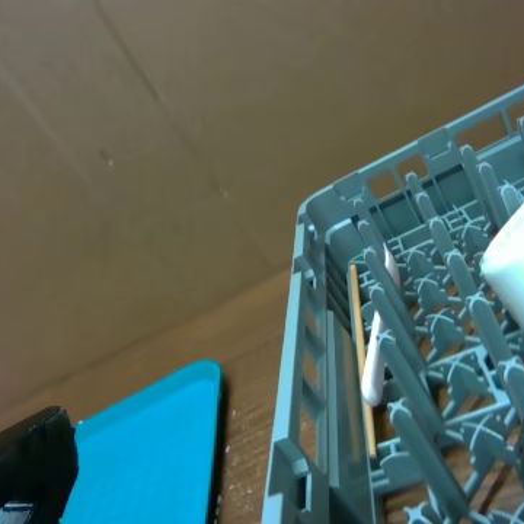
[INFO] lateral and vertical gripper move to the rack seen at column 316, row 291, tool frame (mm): right: 14, then down: 107
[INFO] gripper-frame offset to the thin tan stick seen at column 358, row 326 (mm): right: 51, then down: 148, then forward: 272
